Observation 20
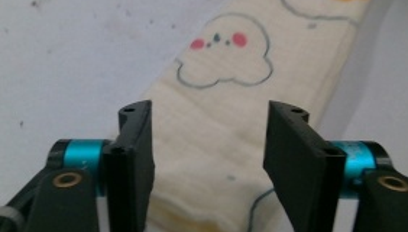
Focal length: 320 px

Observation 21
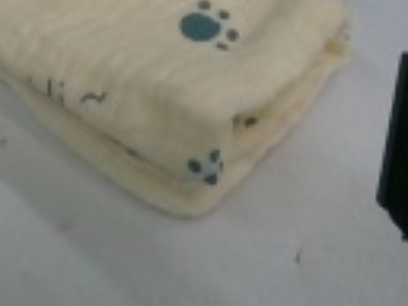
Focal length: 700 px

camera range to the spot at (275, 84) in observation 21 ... 165 mm
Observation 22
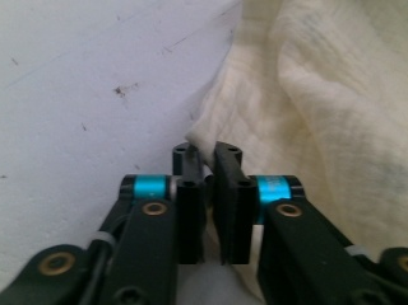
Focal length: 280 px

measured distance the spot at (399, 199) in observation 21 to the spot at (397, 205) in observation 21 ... 1 mm
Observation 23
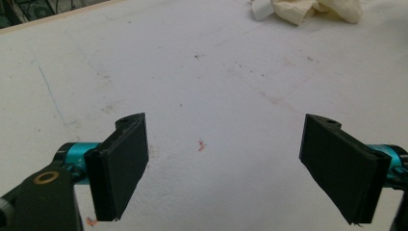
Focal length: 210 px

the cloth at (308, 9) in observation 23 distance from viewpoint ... 310 mm
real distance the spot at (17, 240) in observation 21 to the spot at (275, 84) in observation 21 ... 73 mm
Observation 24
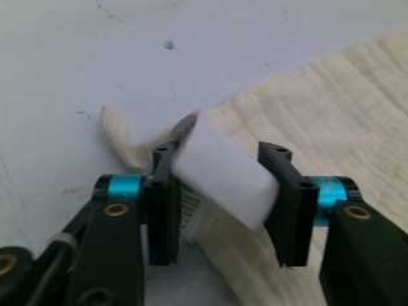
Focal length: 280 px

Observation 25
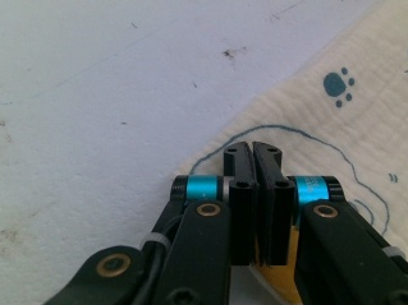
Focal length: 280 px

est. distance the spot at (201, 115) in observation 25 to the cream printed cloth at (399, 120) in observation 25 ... 88 mm
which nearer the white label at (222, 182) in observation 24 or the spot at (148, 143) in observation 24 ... the white label at (222, 182) in observation 24
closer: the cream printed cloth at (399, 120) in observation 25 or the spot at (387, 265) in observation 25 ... the spot at (387, 265) in observation 25
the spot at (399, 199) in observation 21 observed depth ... 107 mm
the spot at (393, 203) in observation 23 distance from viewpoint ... 152 mm
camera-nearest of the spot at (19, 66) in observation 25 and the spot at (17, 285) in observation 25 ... the spot at (17, 285) in observation 25
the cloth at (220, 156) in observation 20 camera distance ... 119 mm
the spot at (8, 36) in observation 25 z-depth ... 160 mm
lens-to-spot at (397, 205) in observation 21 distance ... 108 mm
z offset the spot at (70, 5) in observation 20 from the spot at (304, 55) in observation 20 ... 25 mm
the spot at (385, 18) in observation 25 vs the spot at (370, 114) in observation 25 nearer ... the spot at (370, 114) in observation 25
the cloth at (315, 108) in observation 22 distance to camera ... 132 mm
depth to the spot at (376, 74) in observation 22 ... 182 mm
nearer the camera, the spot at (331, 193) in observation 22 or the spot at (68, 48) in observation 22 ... the spot at (331, 193) in observation 22
